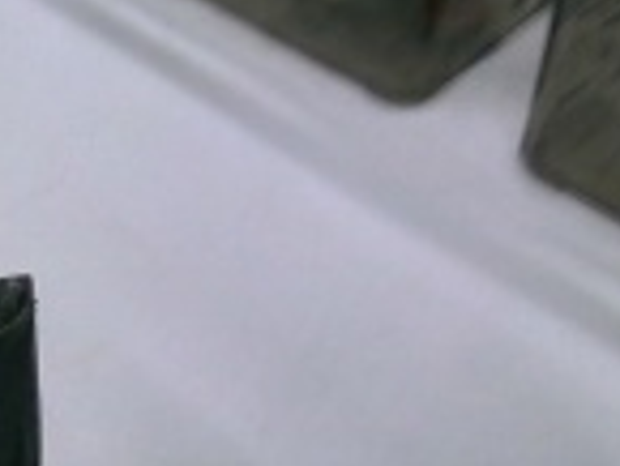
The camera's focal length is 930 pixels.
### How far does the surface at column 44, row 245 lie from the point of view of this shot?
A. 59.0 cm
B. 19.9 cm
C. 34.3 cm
B

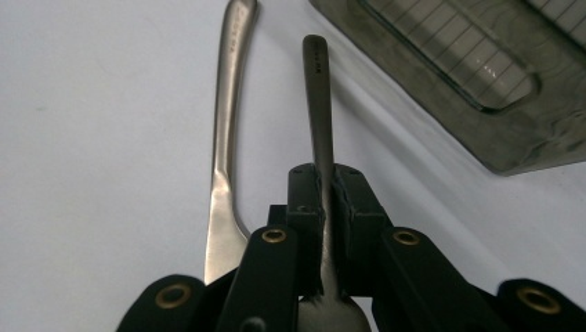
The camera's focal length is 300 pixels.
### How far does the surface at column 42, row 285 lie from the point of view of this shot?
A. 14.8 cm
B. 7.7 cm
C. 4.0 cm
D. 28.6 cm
A

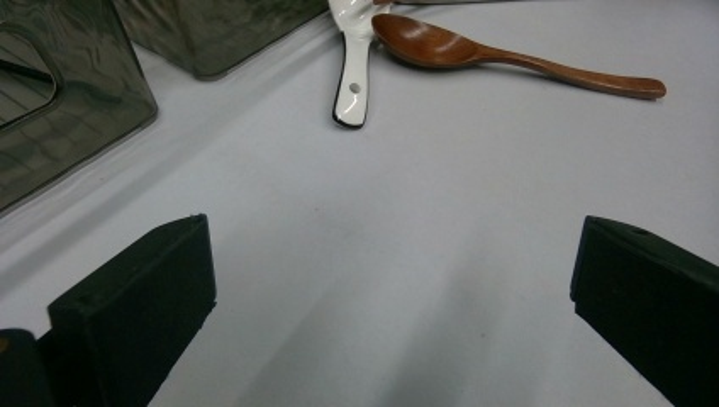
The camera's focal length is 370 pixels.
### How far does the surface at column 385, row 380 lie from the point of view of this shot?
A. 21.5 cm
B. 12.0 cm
B

